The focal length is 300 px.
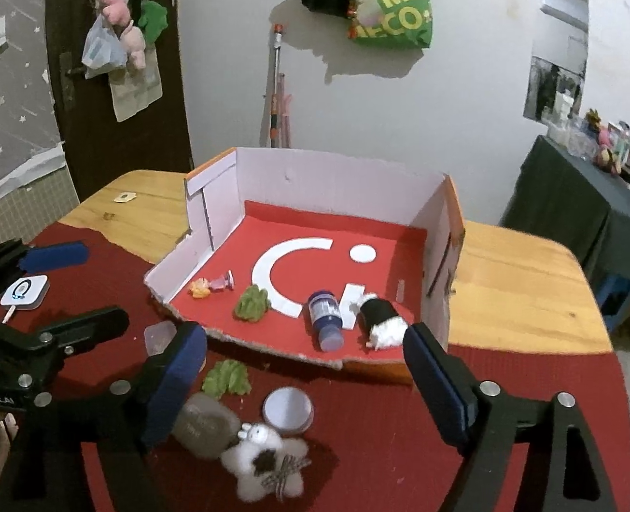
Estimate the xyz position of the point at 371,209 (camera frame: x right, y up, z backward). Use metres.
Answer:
(0.071, 0.058, -0.365)

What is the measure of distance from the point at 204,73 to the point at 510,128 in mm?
1384

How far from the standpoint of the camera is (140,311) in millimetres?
277

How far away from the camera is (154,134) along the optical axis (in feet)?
3.938

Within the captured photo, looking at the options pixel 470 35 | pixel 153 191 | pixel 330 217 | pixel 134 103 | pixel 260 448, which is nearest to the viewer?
pixel 260 448

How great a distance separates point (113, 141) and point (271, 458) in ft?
4.366

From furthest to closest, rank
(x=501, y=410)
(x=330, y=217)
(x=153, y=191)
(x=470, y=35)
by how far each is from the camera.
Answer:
(x=470, y=35) → (x=153, y=191) → (x=330, y=217) → (x=501, y=410)

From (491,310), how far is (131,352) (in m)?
0.389

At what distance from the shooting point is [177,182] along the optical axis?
1.785 ft

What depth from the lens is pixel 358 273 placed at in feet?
1.088

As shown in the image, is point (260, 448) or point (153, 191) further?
point (153, 191)

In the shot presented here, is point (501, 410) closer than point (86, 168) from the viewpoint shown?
Yes

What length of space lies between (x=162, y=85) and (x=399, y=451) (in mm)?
1556

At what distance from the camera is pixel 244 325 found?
0.275 metres

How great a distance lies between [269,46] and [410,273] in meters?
1.175

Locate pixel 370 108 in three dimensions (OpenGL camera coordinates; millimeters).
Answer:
(223, 592, -1072)

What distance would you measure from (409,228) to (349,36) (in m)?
0.862

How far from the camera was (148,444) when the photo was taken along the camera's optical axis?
5.9 cm

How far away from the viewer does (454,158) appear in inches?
42.62

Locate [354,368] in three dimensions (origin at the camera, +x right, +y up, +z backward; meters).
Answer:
(0.030, -0.085, -0.212)

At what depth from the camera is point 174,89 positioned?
118.9cm

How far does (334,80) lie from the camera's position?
1.038 metres

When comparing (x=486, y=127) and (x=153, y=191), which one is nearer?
(x=153, y=191)
